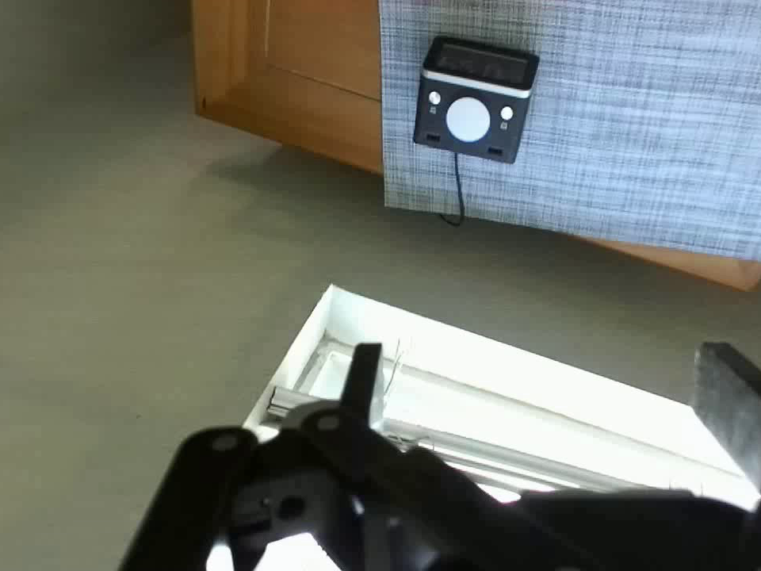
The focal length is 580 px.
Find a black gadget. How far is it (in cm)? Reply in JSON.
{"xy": [476, 102], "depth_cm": 51.0}
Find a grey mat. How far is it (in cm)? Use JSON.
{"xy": [649, 143], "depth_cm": 56.2}
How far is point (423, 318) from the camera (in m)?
0.61
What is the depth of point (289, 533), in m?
0.12
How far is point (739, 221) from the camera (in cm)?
58.4
